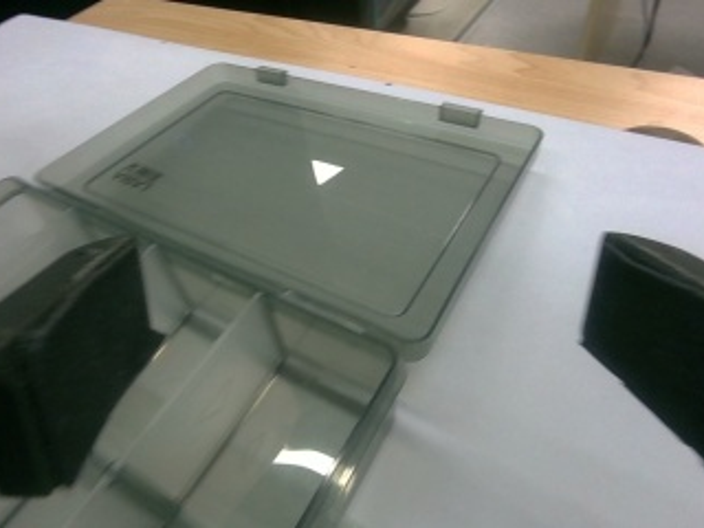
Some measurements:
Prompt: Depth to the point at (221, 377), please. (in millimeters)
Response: Depth: 146 millimeters.

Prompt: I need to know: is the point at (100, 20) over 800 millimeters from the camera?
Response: no

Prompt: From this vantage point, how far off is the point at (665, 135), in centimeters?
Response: Looks like 27.3 centimeters.

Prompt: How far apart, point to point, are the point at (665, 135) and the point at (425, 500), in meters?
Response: My estimate is 0.245 meters.

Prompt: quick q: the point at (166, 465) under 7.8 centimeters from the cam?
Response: no

